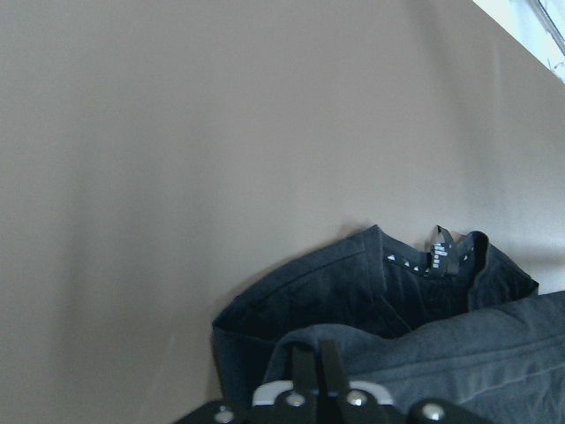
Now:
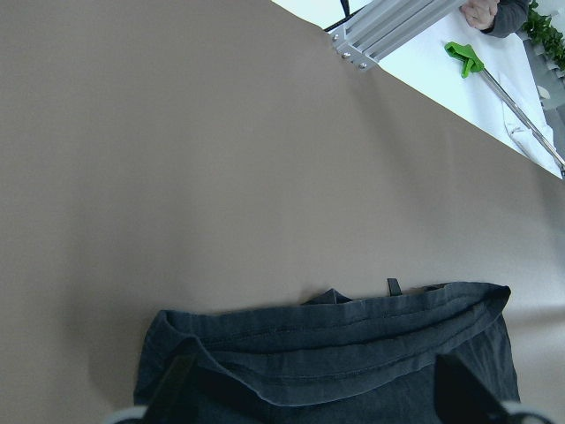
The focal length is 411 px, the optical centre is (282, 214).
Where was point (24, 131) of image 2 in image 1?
out of view
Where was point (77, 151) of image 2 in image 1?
out of view
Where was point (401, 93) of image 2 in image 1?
out of view
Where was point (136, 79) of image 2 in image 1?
out of view
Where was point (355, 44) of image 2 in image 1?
out of view
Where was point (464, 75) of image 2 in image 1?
out of view
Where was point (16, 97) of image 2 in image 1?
out of view
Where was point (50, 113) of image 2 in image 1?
out of view
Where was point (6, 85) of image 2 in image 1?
out of view
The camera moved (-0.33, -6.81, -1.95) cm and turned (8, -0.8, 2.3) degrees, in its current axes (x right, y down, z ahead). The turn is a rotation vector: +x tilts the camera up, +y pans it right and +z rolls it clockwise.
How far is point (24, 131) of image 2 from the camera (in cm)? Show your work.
Same point in image 1: out of view, so can't triangulate
Depth by eye ≈ 26.3 cm
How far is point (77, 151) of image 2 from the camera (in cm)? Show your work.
Same point in image 1: out of view, so can't triangulate
Depth by eye ≈ 28.0 cm
